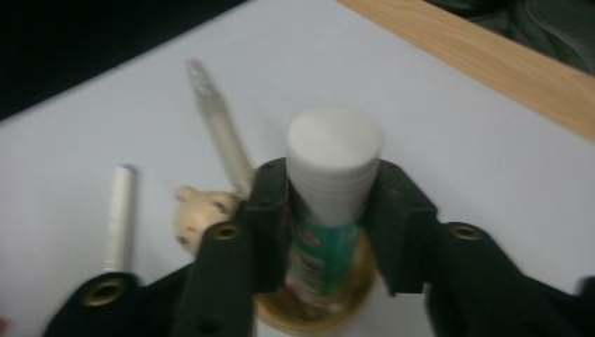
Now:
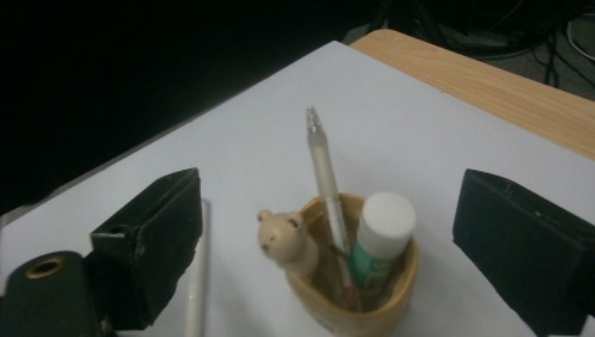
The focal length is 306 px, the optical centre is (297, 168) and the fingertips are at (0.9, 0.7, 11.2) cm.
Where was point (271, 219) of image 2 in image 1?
[194, 201]
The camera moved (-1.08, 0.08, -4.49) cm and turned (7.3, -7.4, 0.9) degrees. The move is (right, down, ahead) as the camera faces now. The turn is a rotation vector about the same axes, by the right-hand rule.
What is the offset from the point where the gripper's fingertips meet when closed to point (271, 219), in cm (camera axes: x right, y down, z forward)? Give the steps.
Match in image 1: (194, 201)
Lens distortion: small
Corrected for the turn = (194, 201) rotated by (-7.3, 7.4, -0.9) degrees = (236, 241)
Disparity in x = 236 - 271 = -35 px
Pixels from centre = 236 - 297 = -61 px
Depth = (focal length * move right - pixels from centre * move ahead) / disparity = (306 * (-1.08) - (-61) * (-4.49)) / (-35) = (-330.48 - 273.89) / (-35) = -604.37 / (-35) = 17.3 cm
Right of the camera = (x - centre x) * depth / focal length = (271 - 297) * 17.3 / 306 = -1.5 cm
Down from the camera = (y - centre y) * depth / focal length = (219 - 168) * 17.3 / 306 = 2.9 cm
From the fingertips = (right, down, depth) - fingertips = (-1.5, 2.9, 17.3) - (0.9, 0.7, 11.2) = (-2.4, 2.2, 6.1) cm
Would closing now pinch that exact spot? no
